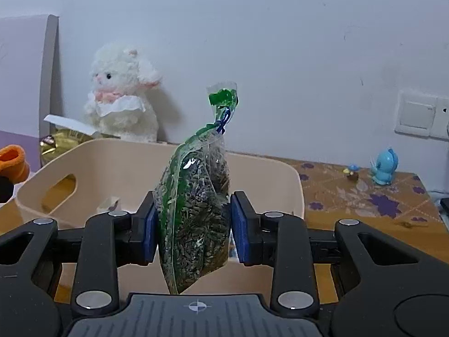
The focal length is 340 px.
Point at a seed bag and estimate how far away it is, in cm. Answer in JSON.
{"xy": [195, 203], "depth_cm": 11.7}
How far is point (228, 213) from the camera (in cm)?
12.4
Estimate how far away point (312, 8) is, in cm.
60.4
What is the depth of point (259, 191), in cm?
43.5
